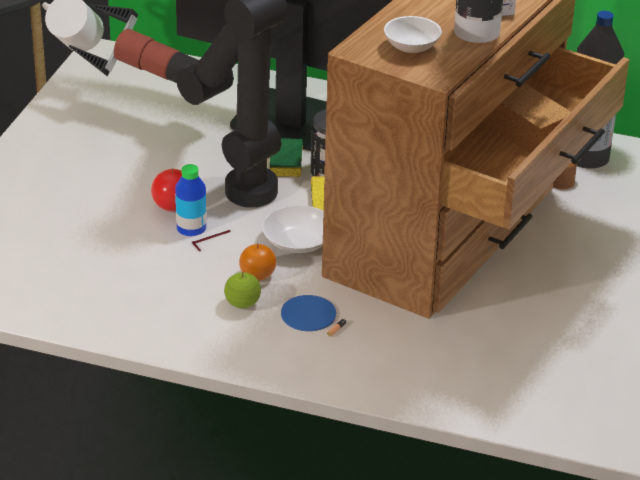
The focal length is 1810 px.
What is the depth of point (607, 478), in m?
2.816
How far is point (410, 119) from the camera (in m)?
2.891
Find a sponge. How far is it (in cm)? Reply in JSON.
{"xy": [288, 158], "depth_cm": 343.0}
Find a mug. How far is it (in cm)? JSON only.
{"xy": [74, 23], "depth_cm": 349.0}
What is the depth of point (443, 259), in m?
3.024
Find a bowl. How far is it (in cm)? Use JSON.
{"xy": [295, 228], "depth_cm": 328.8}
